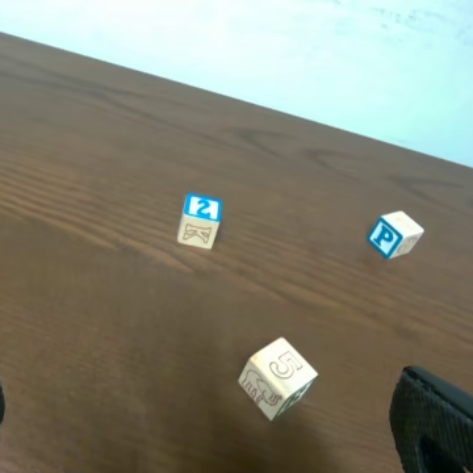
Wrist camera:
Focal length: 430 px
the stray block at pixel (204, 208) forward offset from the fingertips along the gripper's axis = 240 mm.
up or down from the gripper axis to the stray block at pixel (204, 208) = Down.
